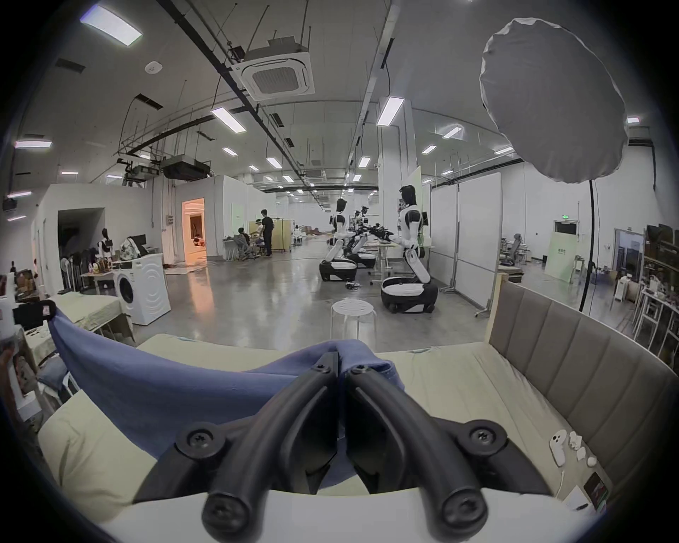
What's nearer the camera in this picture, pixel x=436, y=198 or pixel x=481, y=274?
Pixel x=481, y=274.
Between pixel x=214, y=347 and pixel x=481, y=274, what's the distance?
Around 2.96 m, point to point.
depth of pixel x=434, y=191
Somewhere near 3.56 m.
